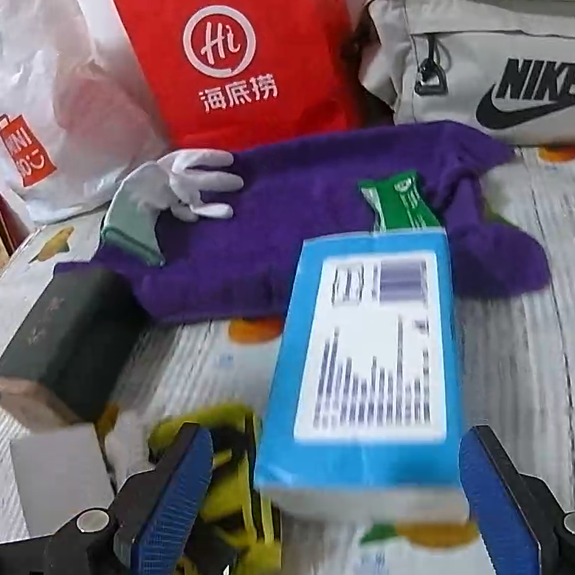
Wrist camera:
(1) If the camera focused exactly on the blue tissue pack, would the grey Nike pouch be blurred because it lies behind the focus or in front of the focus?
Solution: behind the focus
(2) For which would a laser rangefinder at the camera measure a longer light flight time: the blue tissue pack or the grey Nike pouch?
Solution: the grey Nike pouch
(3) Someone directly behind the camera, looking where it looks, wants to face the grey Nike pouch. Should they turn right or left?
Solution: right
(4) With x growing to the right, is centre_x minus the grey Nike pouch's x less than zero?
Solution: yes
